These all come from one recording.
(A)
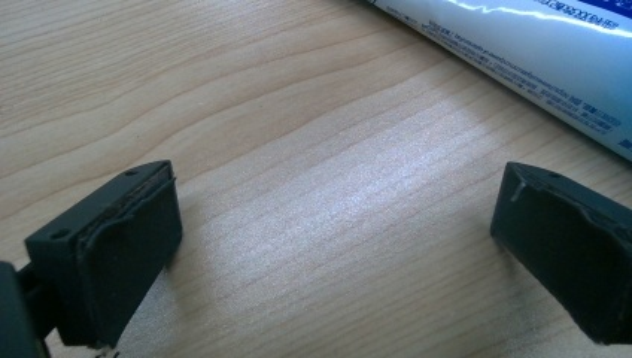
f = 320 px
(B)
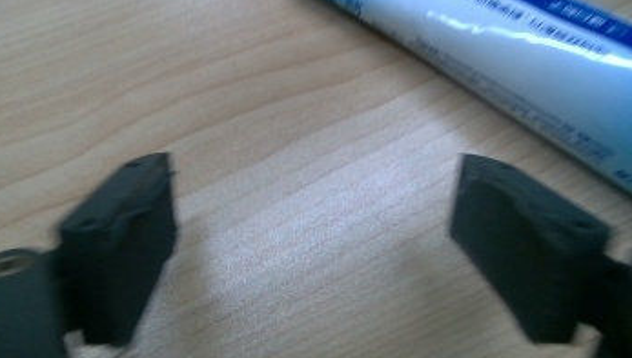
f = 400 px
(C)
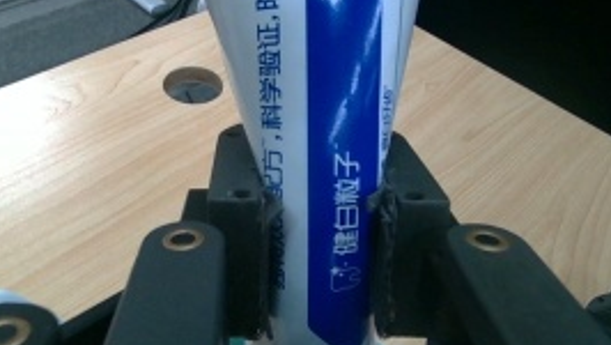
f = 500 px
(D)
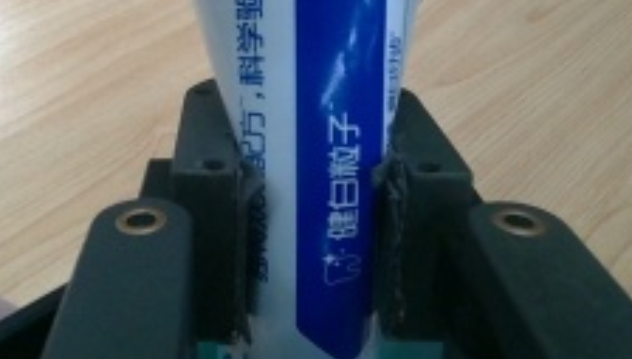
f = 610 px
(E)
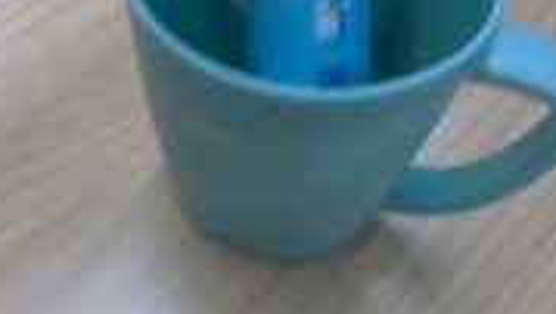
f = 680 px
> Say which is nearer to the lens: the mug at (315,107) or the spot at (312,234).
the mug at (315,107)
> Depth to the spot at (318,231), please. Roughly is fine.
approximately 199 mm
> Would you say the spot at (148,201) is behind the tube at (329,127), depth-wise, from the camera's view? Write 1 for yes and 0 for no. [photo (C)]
1
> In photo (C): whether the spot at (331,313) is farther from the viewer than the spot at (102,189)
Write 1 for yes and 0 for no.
0
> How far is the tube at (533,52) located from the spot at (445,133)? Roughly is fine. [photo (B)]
approximately 34 mm
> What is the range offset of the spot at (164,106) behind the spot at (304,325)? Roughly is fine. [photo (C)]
approximately 294 mm
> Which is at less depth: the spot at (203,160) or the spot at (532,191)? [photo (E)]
the spot at (203,160)
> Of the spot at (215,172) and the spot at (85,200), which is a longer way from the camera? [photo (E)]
the spot at (85,200)
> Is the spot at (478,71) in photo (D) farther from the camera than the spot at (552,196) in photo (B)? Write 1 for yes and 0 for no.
1
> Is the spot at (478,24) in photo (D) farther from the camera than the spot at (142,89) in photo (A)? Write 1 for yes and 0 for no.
1
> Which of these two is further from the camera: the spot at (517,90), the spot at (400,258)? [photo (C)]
the spot at (517,90)
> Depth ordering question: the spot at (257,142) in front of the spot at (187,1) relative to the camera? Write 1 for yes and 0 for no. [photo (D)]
1
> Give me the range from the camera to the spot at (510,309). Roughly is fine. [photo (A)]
approximately 92 mm
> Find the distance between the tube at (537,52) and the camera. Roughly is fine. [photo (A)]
approximately 102 mm
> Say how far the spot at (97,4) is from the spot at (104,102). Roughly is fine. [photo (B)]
approximately 47 mm
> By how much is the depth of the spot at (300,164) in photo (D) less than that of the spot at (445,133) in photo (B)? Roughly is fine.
53 mm
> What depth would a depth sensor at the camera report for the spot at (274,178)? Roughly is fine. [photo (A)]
approximately 106 mm
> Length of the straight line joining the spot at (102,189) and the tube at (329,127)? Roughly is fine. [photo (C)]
approximately 278 mm
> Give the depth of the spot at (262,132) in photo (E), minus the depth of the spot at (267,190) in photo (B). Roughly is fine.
26 mm
